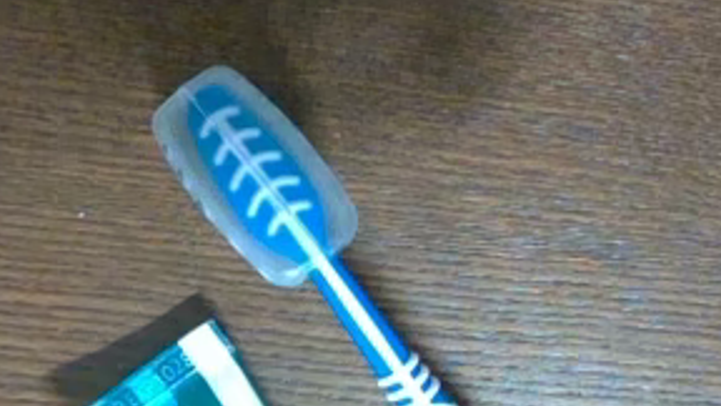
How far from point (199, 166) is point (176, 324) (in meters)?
0.037

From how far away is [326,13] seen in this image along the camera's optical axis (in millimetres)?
147

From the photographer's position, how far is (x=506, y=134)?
15.2cm

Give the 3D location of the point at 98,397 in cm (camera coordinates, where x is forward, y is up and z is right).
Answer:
(15.2, -3.6, -4.9)

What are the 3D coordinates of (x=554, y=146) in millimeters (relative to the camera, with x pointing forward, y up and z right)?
(154, 11, 37)

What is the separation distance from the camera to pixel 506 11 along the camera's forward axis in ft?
0.492

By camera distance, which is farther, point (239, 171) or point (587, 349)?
point (587, 349)

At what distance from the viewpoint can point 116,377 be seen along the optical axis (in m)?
0.152

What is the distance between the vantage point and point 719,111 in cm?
15.6

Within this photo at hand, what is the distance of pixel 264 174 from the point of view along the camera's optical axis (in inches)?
5.06

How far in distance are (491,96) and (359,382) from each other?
60 mm

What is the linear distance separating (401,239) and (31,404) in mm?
76

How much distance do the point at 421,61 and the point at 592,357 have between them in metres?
0.067

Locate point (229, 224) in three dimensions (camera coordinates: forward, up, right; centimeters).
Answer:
(13.1, -0.3, -2.1)

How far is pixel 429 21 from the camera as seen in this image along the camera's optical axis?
5.86 inches

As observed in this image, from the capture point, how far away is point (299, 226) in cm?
13.0

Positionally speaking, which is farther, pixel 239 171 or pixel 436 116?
pixel 436 116

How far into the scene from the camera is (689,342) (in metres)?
0.161

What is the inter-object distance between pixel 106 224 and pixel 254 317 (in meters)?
0.032

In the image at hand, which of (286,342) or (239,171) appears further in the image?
(286,342)

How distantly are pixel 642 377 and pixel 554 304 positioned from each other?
0.079ft
